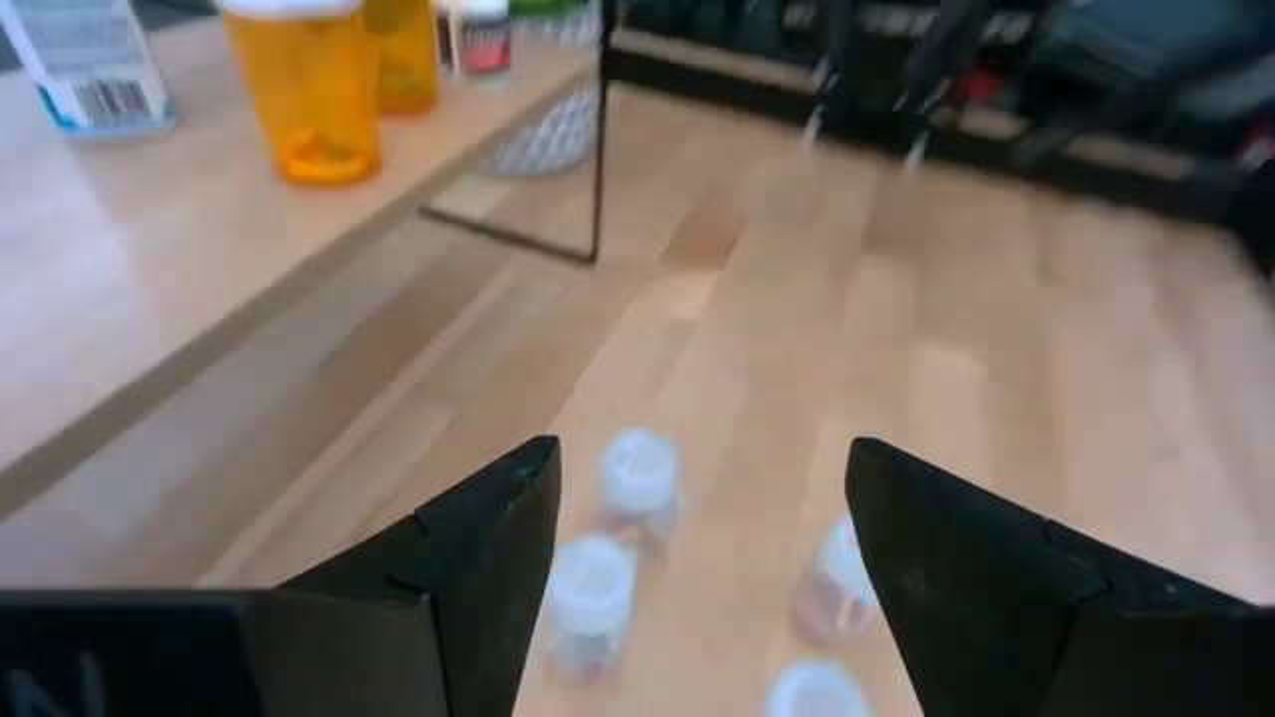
Pushing the orange white-capped bottle near x=299, y=38 leftward: does that bring it nearer the image centre? No.
Would the NumPy slice img[:, :img.shape[1] // 2] include the orange white-capped bottle near x=299, y=38? Yes.
